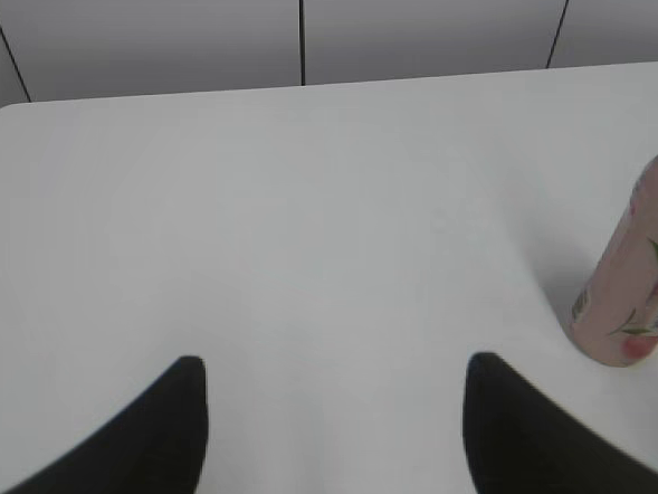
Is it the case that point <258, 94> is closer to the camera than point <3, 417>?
no

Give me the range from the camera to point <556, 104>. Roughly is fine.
27 in

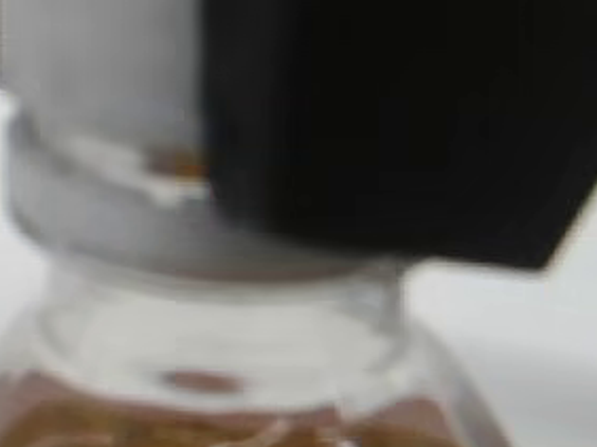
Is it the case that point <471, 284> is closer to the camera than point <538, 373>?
no

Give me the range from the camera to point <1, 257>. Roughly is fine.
19 in

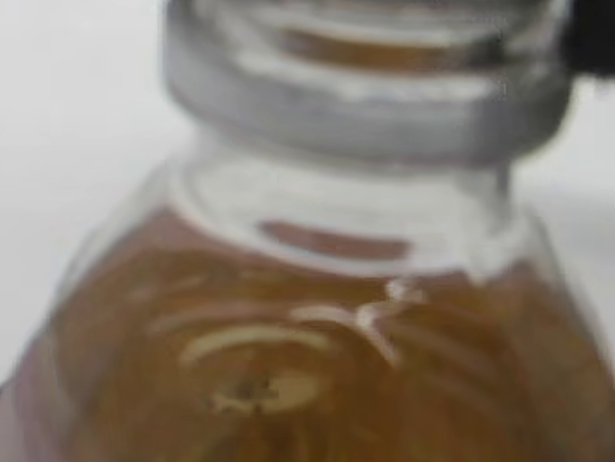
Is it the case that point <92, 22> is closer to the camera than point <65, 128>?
no

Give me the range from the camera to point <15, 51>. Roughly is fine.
22 in

